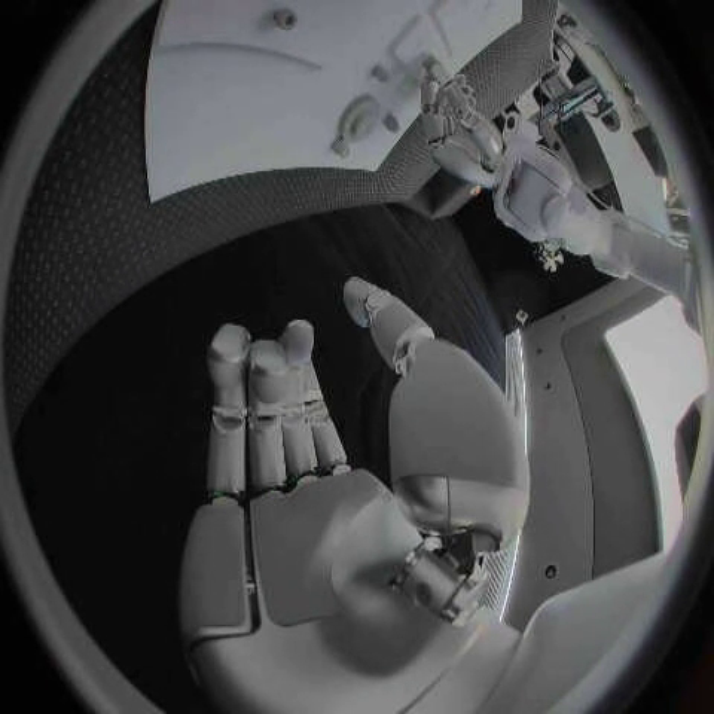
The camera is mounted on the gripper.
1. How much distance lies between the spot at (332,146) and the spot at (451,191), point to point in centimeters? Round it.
139 cm.
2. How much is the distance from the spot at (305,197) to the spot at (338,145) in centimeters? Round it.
10 cm.
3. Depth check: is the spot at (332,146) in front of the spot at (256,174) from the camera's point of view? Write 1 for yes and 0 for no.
0
